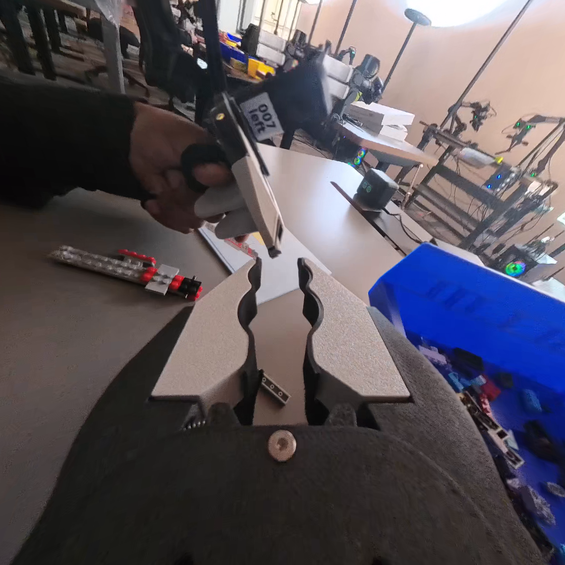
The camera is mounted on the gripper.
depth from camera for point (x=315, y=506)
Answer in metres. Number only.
0.043

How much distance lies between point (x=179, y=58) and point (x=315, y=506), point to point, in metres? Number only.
3.025

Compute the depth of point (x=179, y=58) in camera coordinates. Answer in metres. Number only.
2.098

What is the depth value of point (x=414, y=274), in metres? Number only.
0.244

